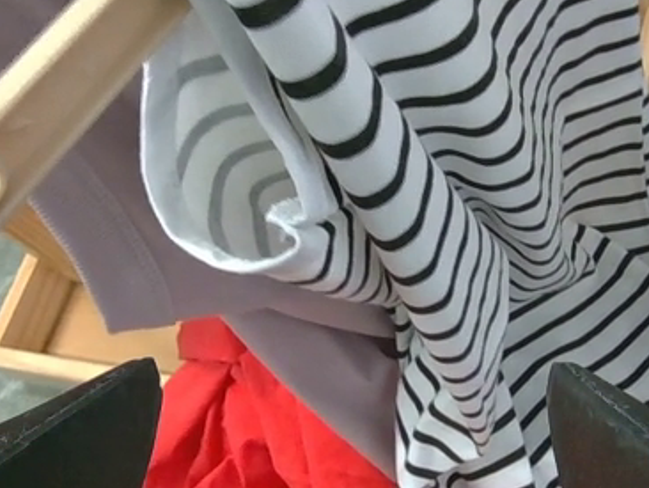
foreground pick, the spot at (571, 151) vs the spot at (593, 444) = spot at (593, 444)
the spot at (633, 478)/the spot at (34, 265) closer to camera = spot at (633, 478)
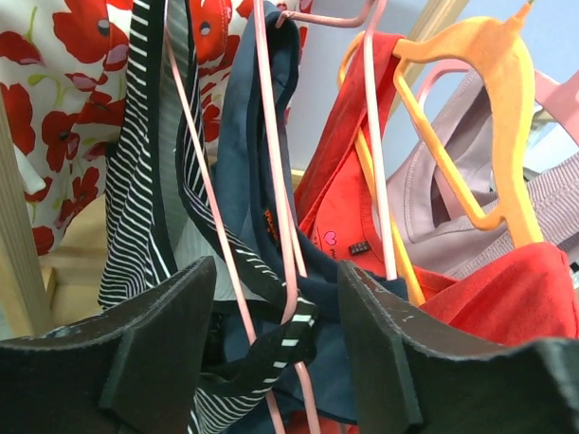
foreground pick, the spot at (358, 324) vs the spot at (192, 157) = spot at (358, 324)
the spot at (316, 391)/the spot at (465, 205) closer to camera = spot at (316, 391)
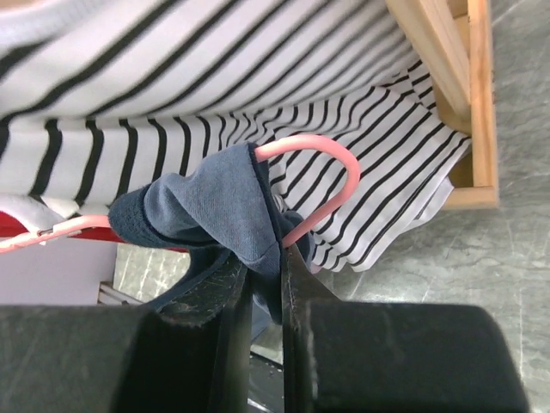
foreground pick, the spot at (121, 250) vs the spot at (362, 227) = spot at (362, 227)
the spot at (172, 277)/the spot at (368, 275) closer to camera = spot at (368, 275)
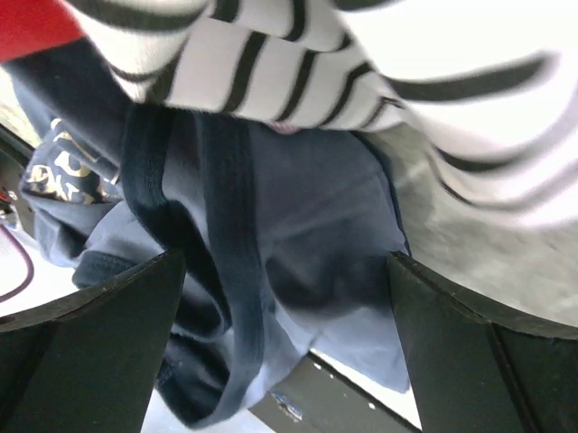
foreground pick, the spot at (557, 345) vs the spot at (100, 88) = spot at (557, 345)
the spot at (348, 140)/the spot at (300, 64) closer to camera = spot at (300, 64)
